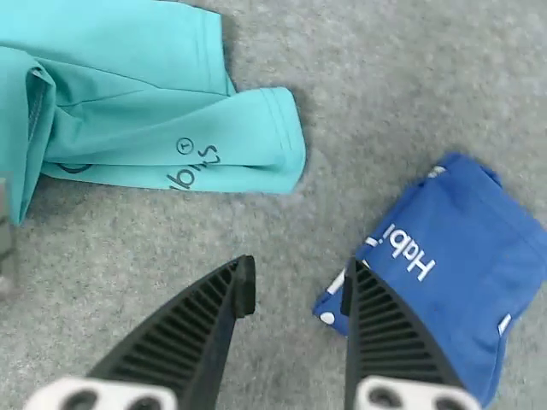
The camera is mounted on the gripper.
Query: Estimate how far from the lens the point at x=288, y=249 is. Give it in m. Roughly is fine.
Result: Somewhere near 0.30 m.
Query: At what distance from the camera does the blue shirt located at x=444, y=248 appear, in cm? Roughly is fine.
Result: I'd say 29 cm.
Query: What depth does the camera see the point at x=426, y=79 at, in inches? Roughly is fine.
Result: Somewhere near 12 in.
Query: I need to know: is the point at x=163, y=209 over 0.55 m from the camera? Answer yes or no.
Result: No.
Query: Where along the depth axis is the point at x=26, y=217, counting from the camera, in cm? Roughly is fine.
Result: Its depth is about 27 cm.
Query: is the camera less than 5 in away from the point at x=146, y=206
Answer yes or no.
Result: No.
